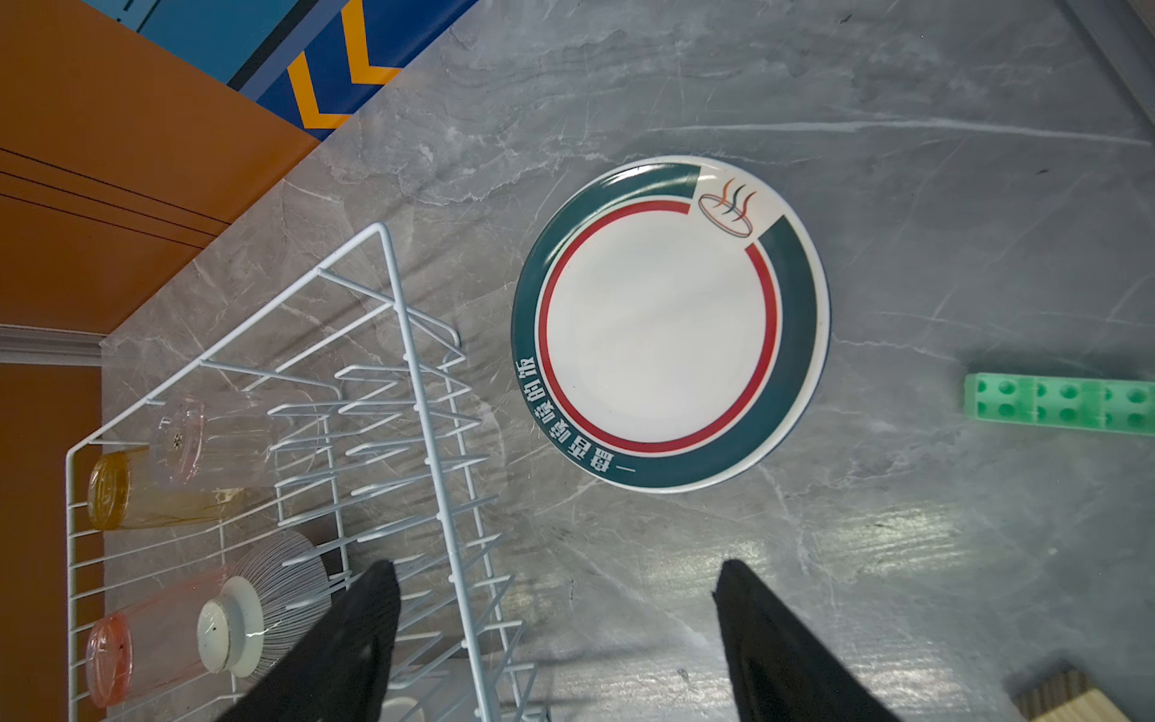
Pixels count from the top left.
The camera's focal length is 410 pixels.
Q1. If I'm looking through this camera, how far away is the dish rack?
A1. 36.9 cm

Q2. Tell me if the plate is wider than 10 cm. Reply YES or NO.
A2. YES

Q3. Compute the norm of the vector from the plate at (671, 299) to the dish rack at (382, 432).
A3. 27.9 cm

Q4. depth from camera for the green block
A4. 18.7 cm

